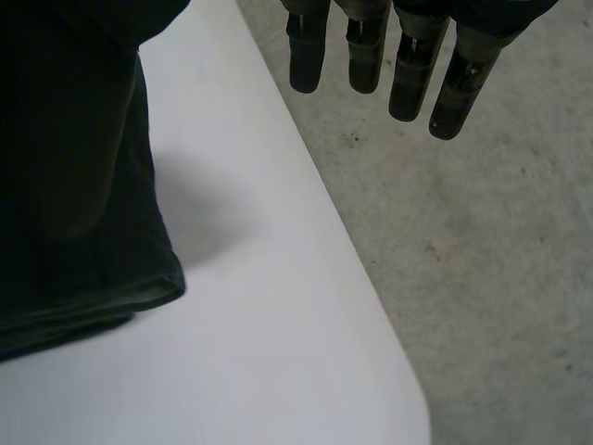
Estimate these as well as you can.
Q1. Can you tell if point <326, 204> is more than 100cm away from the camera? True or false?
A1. false

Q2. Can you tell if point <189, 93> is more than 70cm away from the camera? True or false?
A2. false

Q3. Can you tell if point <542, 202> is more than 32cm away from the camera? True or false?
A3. true

